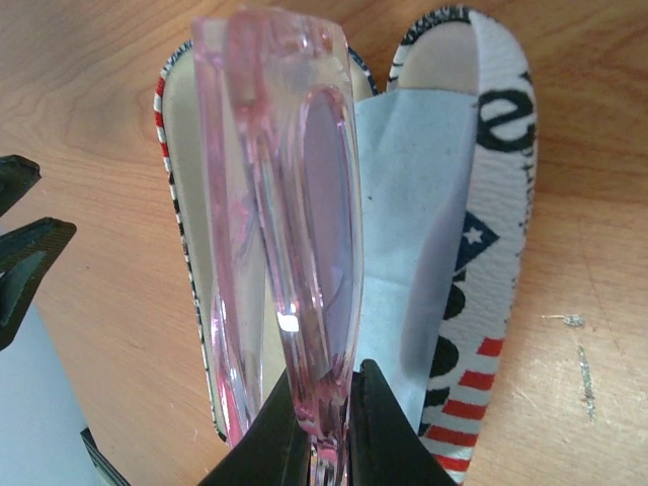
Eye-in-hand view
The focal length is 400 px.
From where the camera is, is pixel (37,410) the more distant one compared to pixel (535,348)?
Answer: Yep
Estimate the true distance between pixel (37,410) and pixel (63,407). I need it in cm. Number only.
Answer: 3.6
What is the distance between the camera and pixel (71,207) (cm)? Number only.
Answer: 30.7
Find the depth of pixel (63,407). I need it in cm. Number only.
Answer: 65.0
